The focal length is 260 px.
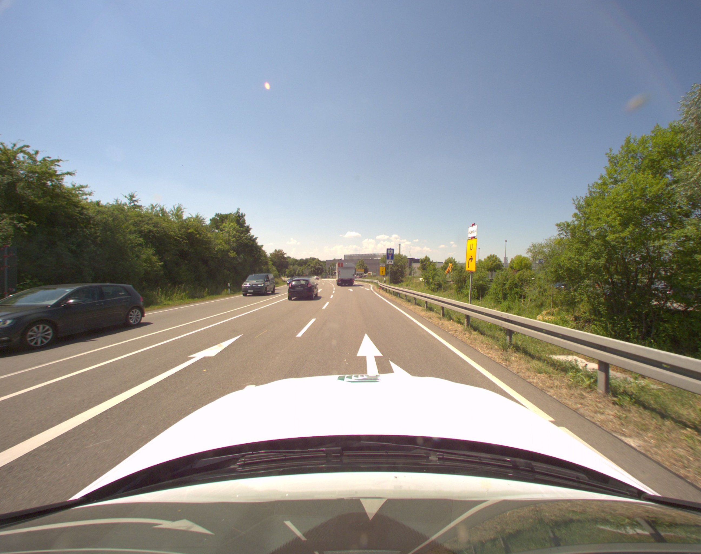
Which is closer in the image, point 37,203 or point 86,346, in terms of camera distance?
point 86,346

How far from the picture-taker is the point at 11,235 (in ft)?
34.3

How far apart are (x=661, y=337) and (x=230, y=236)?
1504 inches

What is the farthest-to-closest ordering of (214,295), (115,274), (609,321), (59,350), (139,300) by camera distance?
(214,295), (115,274), (609,321), (139,300), (59,350)

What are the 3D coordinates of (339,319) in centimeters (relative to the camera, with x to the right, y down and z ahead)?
(-57, 154, 925)

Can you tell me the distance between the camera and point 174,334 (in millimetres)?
7249

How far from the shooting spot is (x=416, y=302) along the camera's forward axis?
549 inches

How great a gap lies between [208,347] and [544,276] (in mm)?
23347

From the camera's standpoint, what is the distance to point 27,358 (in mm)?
5206

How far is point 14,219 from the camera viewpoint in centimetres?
1102

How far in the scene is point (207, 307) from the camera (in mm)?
14072

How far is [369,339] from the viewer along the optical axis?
638 centimetres

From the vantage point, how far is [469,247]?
7.50 meters

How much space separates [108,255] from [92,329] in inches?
421

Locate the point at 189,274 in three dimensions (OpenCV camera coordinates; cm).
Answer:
(-1486, -8, 2351)

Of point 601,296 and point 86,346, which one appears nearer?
point 86,346

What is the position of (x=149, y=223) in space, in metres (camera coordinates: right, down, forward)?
(-15.51, -3.84, 19.77)

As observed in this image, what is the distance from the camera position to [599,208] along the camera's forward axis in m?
11.1

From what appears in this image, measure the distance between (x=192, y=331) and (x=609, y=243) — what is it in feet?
56.4

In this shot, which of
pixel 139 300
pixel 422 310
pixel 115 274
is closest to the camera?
pixel 139 300

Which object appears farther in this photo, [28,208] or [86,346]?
[28,208]

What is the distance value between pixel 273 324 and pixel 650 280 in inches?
686

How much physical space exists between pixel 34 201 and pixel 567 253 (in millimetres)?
25969
